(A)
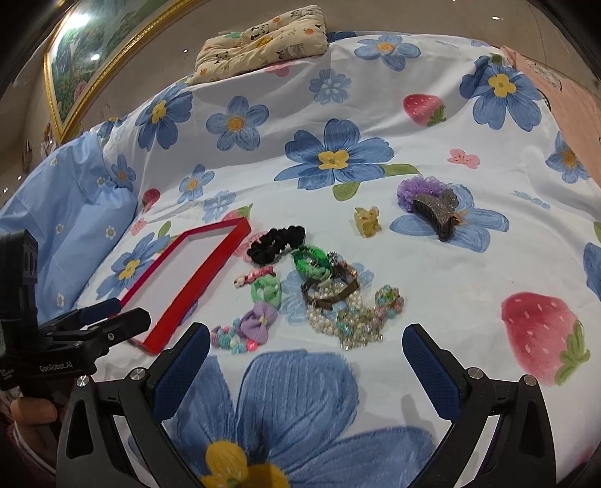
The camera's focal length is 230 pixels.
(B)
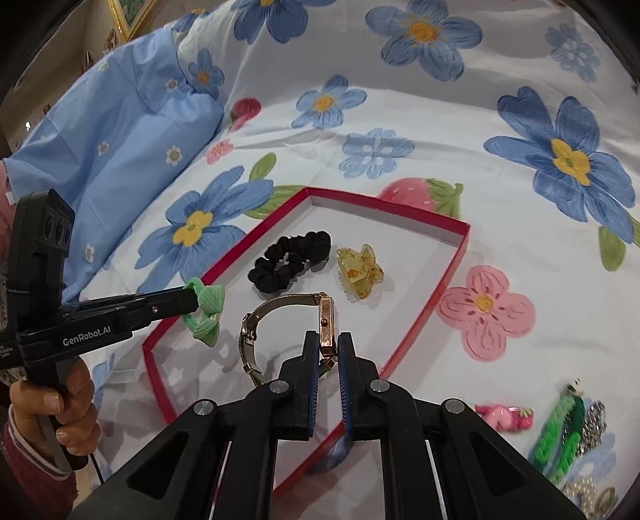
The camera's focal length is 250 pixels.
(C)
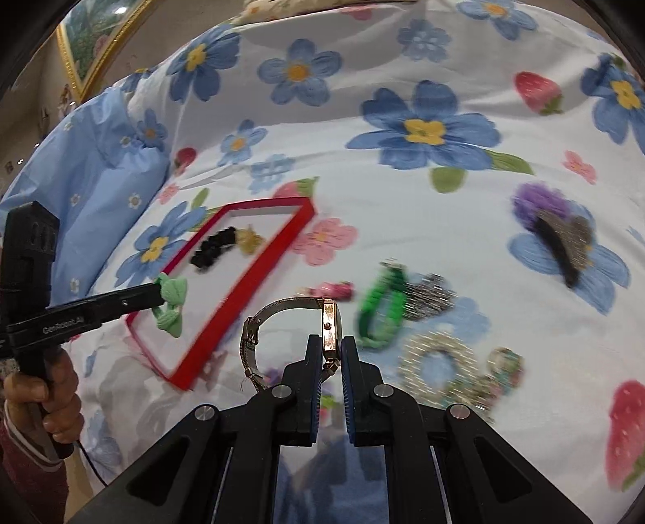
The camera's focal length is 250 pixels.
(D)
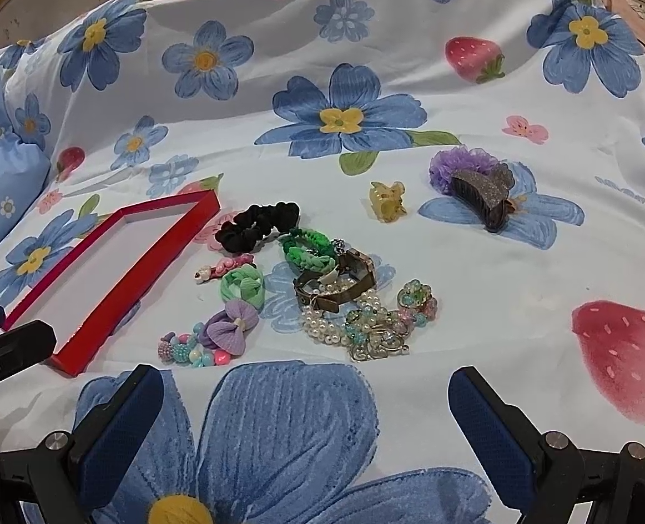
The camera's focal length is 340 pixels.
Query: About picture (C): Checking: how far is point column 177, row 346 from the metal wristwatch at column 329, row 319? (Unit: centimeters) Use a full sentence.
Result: distance from point column 177, row 346 to the metal wristwatch at column 329, row 319 is roughly 23.3 cm
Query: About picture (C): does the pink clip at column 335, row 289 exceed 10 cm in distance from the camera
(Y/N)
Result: Y
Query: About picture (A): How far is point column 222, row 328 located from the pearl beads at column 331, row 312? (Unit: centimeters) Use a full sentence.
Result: The direct distance between point column 222, row 328 and the pearl beads at column 331, row 312 works out to 12.4 cm.
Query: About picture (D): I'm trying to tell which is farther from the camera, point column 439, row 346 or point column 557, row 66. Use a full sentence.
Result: Between point column 439, row 346 and point column 557, row 66, the greater distance from the camera belongs to point column 557, row 66.
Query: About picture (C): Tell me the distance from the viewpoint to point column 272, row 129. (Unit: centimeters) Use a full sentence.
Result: Point column 272, row 129 is at a depth of 52.0 cm.
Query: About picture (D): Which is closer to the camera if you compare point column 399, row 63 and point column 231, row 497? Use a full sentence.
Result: Between point column 399, row 63 and point column 231, row 497, the one more in the foreground is point column 231, row 497.
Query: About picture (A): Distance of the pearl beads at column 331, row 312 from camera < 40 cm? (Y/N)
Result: Y
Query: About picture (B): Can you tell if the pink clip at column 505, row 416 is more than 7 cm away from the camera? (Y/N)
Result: Y
